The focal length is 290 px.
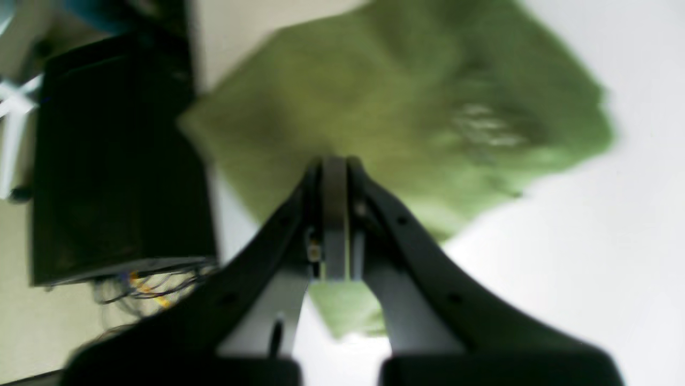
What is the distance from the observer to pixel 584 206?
197 mm

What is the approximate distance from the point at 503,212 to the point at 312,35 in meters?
0.186

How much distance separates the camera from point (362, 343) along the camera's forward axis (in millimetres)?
193

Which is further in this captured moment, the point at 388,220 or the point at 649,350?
the point at 649,350

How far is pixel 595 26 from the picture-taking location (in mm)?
219

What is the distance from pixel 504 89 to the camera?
0.626 ft

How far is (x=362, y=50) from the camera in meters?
0.209

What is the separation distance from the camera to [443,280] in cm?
6.2

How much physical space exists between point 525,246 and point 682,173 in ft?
0.393

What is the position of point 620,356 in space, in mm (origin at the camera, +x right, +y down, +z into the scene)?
(174, 102, 180)

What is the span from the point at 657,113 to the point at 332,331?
10.81 inches

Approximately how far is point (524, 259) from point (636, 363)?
8.9cm

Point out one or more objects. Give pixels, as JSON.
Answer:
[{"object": "pale label", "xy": [484, 132]}, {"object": "T-shirt", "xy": [386, 107]}, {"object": "black box", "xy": [112, 161]}]

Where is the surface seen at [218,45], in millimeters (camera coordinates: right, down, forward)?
(-103, -122, 241)

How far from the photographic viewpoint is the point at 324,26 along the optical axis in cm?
21.7

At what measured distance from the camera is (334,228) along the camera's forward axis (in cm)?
9.1

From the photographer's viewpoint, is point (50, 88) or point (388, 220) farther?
point (50, 88)
